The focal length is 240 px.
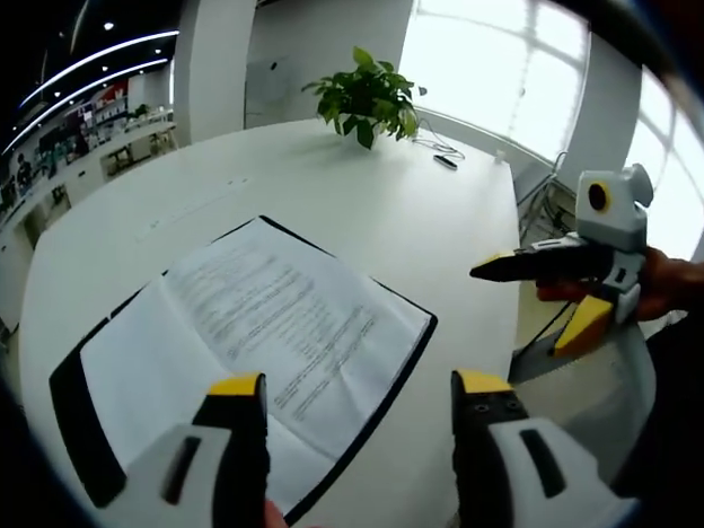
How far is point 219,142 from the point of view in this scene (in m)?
0.75

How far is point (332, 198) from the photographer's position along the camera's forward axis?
460mm

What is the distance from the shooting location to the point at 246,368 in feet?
0.62

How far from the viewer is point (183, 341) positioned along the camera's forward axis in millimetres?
192

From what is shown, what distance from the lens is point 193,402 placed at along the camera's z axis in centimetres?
15.1

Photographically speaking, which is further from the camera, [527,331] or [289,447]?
[527,331]

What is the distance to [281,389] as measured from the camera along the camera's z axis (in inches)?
7.08

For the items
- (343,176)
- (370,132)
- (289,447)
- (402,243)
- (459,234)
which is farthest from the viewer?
(370,132)

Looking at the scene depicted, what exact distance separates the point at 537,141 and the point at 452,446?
2.47m

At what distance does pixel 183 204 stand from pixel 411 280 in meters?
0.46

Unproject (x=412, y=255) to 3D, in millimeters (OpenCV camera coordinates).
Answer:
(93, -13, 358)

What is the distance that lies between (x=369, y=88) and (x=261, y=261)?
691 millimetres

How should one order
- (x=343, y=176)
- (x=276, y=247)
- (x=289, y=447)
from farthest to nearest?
1. (x=343, y=176)
2. (x=276, y=247)
3. (x=289, y=447)

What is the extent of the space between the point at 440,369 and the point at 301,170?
0.53m

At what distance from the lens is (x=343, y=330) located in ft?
0.77

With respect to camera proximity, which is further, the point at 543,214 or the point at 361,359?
the point at 543,214

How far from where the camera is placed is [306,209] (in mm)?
416

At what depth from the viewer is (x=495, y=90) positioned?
144.0 cm

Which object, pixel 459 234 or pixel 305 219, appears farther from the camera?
pixel 459 234

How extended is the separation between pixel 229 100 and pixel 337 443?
309.9 cm

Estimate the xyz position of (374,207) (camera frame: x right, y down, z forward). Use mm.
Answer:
(43, -112, 457)

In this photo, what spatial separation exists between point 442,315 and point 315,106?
9.482 feet

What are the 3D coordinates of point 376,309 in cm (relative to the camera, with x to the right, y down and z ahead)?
(2.6, 5.0, 25.6)
